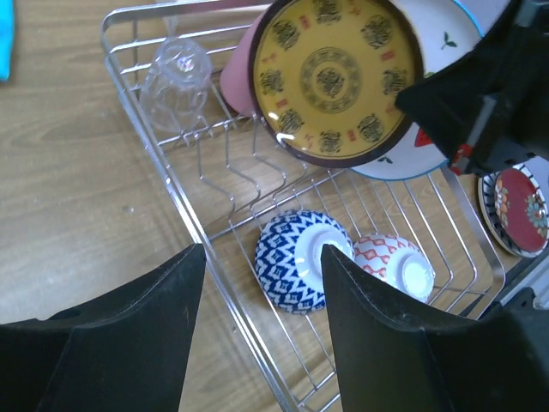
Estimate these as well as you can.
Answer with one object name: which is farther from the gripper's fingertips, the yellow plate at pixel (x=332, y=62) or the dish rack at pixel (x=226, y=172)? -> The dish rack
Answer up or down. In the frame, which way is the pink-patterned bowl at pixel (x=388, y=257) from the yellow plate at pixel (x=332, y=62)? -> Down
Given the dish rack at pixel (x=226, y=172), is the pink cup at pixel (x=233, y=81) down or up from it in the picture? -> Up
Determine if the yellow plate at pixel (x=332, y=62) sits right or left of the pink cup at pixel (x=233, y=81) in the picture. -> Right
Which way sideways should the pink-patterned bowl at pixel (x=388, y=257) move so that it sits halfway across the photo horizontally? -> Left
